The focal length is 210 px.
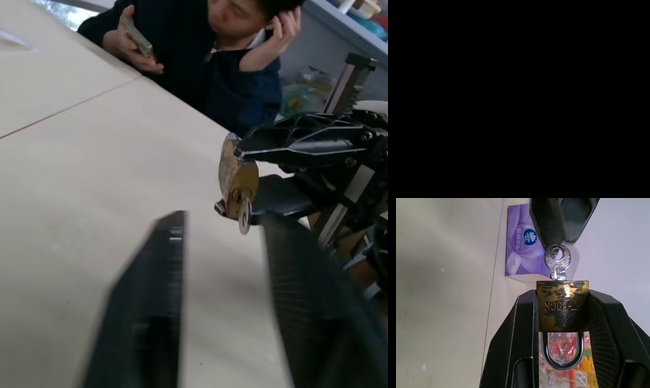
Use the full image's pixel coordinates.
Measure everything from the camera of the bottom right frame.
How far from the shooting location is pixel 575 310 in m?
0.10

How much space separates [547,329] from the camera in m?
0.10

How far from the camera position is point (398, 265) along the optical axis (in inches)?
6.85

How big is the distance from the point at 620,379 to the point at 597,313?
0.082 feet

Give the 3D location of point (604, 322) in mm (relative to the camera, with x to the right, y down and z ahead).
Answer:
(27, 10, 71)

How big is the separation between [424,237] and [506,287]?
201 millimetres

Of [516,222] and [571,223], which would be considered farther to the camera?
[516,222]

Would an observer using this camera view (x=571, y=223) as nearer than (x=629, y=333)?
No

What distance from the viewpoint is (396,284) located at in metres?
0.17

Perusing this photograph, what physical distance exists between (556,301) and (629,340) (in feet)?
0.12

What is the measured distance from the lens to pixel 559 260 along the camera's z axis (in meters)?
0.10

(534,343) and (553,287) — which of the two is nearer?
(534,343)

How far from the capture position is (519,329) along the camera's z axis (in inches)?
2.71

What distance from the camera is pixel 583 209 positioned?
0.09 meters

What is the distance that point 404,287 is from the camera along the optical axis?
0.18m

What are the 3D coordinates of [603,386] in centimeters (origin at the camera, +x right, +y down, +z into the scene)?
(2.7, 3.1, 7.2)

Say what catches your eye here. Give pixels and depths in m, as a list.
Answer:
- silver key [557,259]: 0.100 m
- brass padlock [563,306]: 0.095 m
